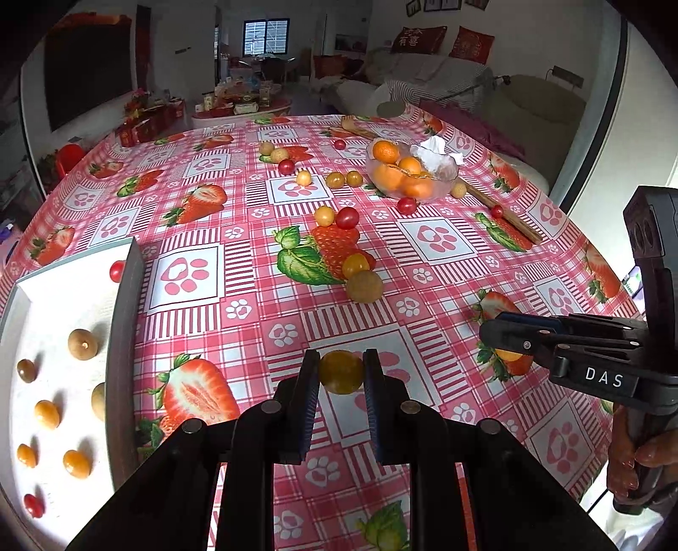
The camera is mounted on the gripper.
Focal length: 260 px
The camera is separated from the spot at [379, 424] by 3 inches.
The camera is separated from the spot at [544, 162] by 31 inches.
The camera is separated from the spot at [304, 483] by 5 inches.
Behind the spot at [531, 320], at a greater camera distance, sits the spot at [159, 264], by 2 inches.
